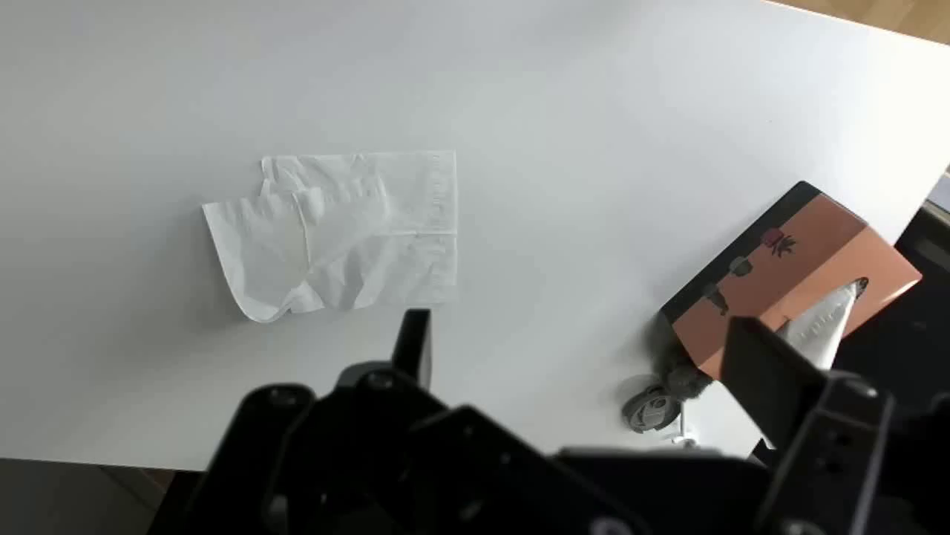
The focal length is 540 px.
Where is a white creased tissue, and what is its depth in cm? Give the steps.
Pixel: (341, 238)
Edge pixels: (213, 244), (457, 224)
Apparent size = sqrt((457 - 213)^2 + (244 - 224)^2) = 245 px
True size: about 28.6 cm
Distance from the camera = focal length * true size / apparent size = 540 * 28.6 / 245 = 63.0 cm
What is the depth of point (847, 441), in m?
0.091
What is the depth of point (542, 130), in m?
0.611
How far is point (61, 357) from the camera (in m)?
0.724
